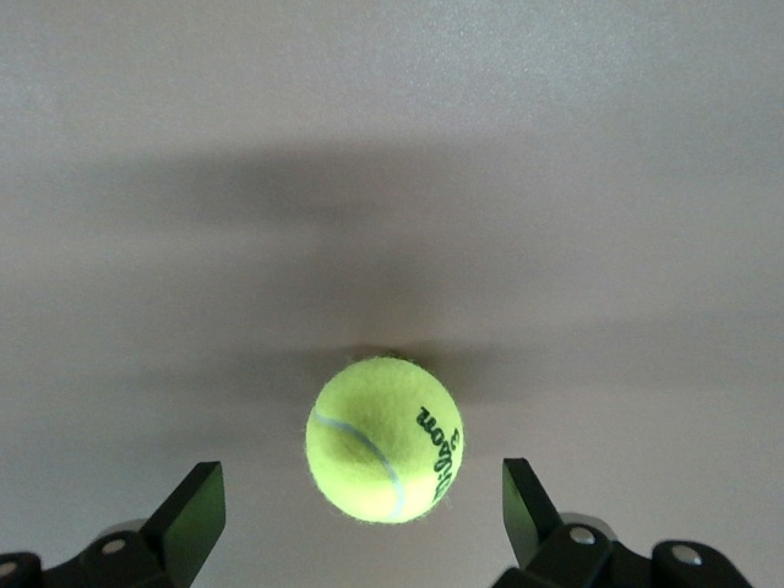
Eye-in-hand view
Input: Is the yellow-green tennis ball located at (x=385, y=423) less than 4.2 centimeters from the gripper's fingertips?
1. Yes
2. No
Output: 1.
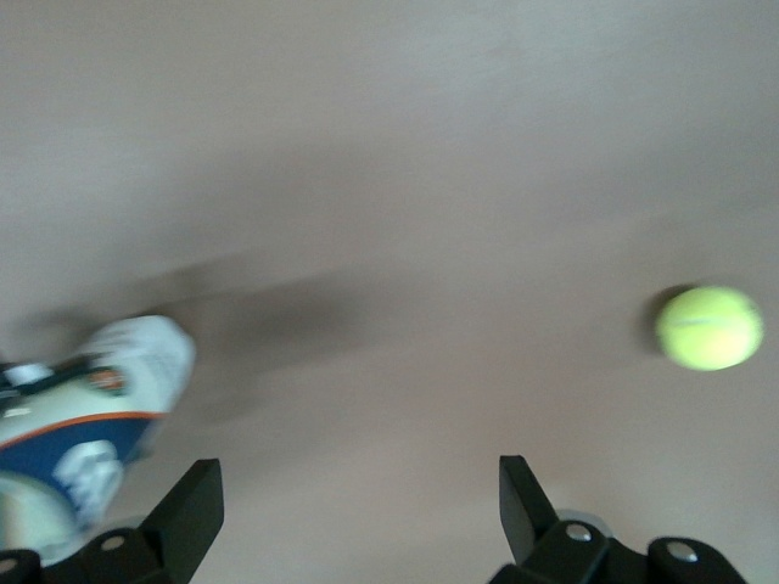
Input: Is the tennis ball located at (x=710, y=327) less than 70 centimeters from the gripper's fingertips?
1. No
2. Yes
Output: 2.
